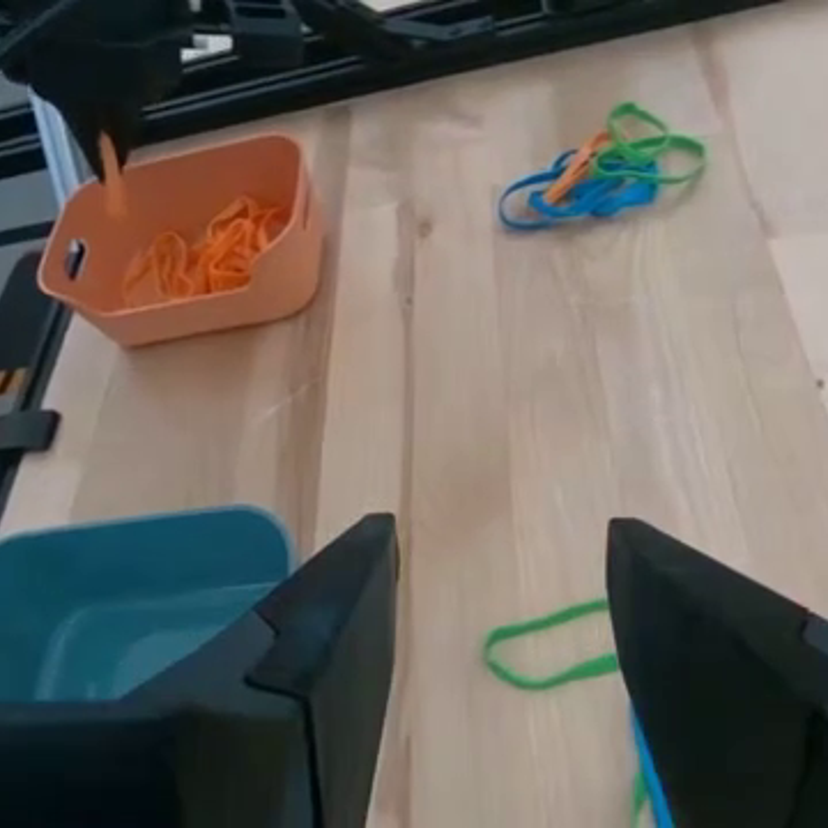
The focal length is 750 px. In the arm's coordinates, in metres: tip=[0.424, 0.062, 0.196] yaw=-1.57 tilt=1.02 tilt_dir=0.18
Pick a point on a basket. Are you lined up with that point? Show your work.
Basket: at (187, 242)
Where the gripper would land if it went straight down: (613, 791)
Error right in the picture ≈ -0.221 m
Error up in the picture ≈ 0.320 m
Picture right, in the arm's axes = (cos(yaw), sin(yaw)) = (cos(-1.57), sin(-1.57)) = (0.001, -1.000)
Picture up, in the arm's axes = (-sin(yaw), cos(yaw)) = (1.000, 0.001)
Move = error right × picture right + error up × picture up = -0.221 × (0.001, -1.000) + 0.320 × (1.000, 0.001) = (0.320, 0.221) m
Target = tip + move = (0.424, 0.062) + (0.320, 0.221) = (0.744, 0.283) m
Distance to move = √(0.320² + 0.221²) = 0.389 m
Lined up (within 0.02 m)? 0.389 ≥ 0.02, so no
